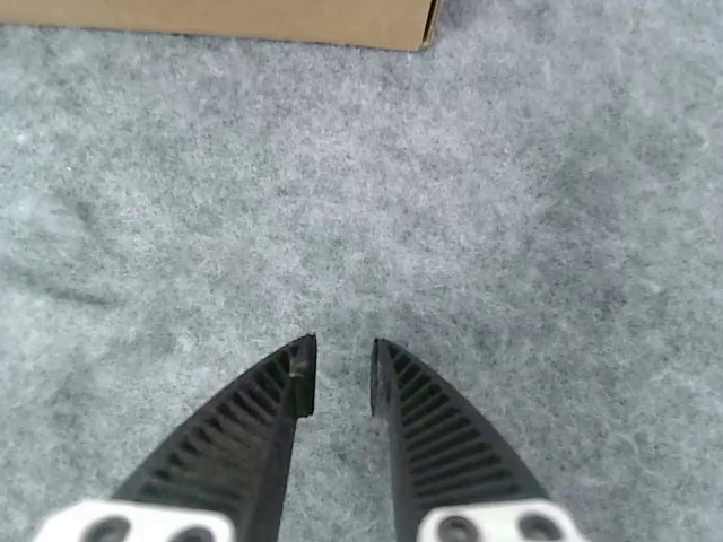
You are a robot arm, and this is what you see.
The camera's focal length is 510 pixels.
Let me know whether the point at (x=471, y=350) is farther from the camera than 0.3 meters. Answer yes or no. No
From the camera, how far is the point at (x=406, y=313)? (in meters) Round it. 0.15 meters
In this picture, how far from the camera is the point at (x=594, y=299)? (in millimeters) 153 millimeters
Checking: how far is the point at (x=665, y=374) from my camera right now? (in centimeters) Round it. 15 centimeters
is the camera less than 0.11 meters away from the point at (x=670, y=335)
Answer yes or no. No
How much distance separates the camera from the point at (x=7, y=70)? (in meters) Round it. 0.16 meters
